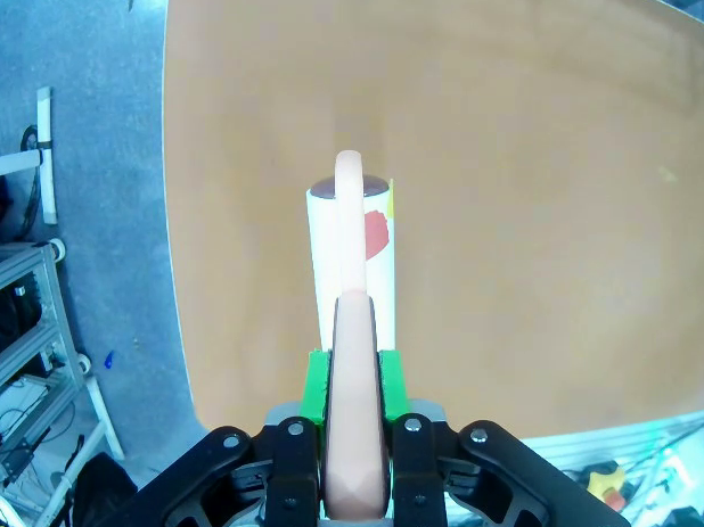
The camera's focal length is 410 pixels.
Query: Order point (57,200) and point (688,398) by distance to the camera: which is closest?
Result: Point (688,398)
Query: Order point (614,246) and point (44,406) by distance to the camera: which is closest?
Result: Point (614,246)
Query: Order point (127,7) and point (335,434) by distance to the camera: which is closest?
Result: Point (335,434)
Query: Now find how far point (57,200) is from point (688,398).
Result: 183.9 cm
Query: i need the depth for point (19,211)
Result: 121.1 cm
